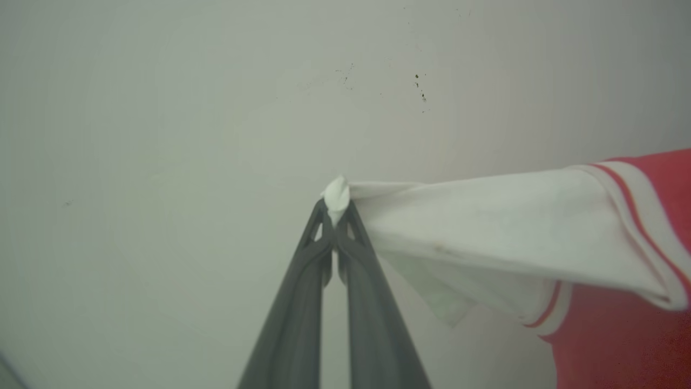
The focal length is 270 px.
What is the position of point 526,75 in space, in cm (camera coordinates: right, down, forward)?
(24.3, -14.9, 34.6)

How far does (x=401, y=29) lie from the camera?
1.262ft

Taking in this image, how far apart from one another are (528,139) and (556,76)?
90mm

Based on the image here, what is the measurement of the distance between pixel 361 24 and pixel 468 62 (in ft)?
0.53

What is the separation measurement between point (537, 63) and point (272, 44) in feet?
1.19

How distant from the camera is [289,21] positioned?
1.224ft

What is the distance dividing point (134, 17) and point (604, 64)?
643 mm

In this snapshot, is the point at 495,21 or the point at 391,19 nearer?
the point at 495,21

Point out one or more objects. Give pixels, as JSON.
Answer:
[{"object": "garment", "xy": [621, 335]}]

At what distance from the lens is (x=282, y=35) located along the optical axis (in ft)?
1.23

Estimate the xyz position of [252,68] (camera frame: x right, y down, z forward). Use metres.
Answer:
(-0.132, -0.170, 0.376)

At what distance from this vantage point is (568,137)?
351mm

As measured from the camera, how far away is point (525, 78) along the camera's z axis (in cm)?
34.6

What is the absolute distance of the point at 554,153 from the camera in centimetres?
35.3

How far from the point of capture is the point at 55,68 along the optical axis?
0.34 m

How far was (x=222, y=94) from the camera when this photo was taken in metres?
0.38
